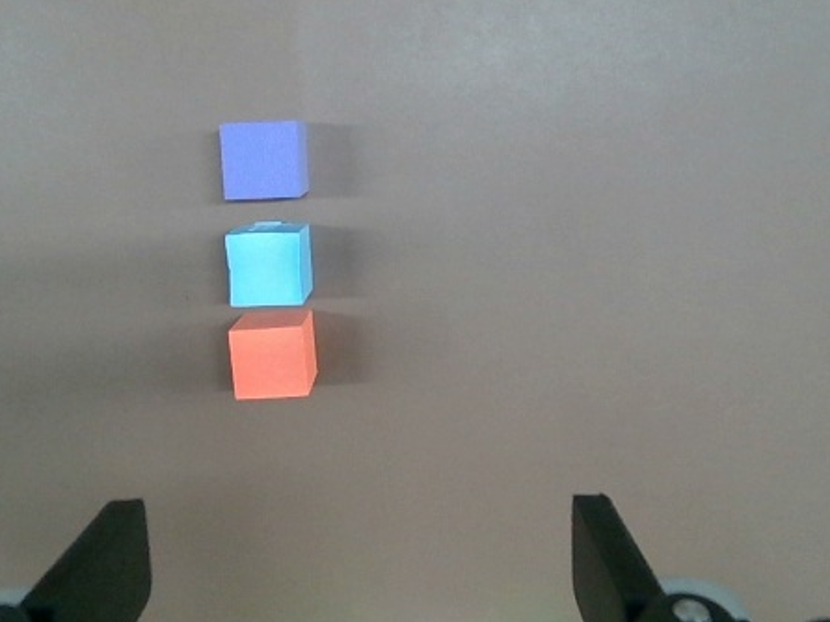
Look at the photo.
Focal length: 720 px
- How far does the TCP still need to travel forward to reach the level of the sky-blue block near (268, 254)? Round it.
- approx. 42 centimetres
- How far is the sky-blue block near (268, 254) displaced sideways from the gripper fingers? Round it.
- left: 10 centimetres
